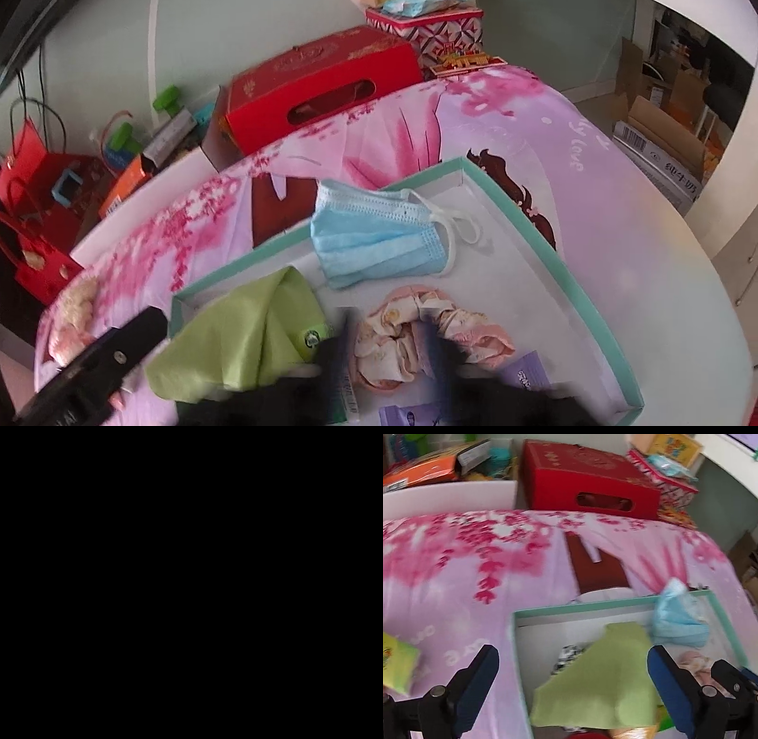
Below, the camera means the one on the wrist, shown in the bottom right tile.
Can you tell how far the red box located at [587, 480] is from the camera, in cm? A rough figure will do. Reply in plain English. Measured from the camera, the red box located at [587, 480] is 40 centimetres away.
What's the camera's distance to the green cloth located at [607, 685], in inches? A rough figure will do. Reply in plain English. The camera sees the green cloth located at [607, 685] at a depth of 6 inches.
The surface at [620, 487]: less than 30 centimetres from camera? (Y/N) N
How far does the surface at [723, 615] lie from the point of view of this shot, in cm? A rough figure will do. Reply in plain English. The depth of the surface at [723, 615] is 26 centimetres.
